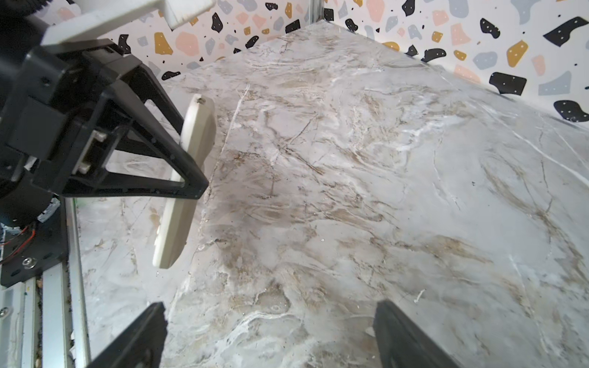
Prompt: Does point column 41, row 225 sit beyond the 50 cm mark from the camera? (Y/N)
Response: N

Prompt: For this image, determine the depth of point column 58, row 318. Round it. Use a full sentence.
Response: Seen from the camera, point column 58, row 318 lies at a depth of 26 cm.

Prompt: Distance of point column 225, row 330 from the lens? Round it. Use a full sentence.
Response: The camera is separated from point column 225, row 330 by 26 cm.

Prompt: the depth at point column 11, row 177? Round it. Use a full sentence.
Response: Point column 11, row 177 has a depth from the camera of 11 cm.

Prompt: From this vantage point, how far off is point column 546, row 330? Round it. Use a full sentence.
Response: Seen from the camera, point column 546, row 330 lies at a depth of 26 cm.

Prompt: What's the straight distance from point column 225, row 330 over to point column 41, row 225? Round it. Use a full sentence.
Response: A straight line from point column 225, row 330 to point column 41, row 225 would be 30 cm long.

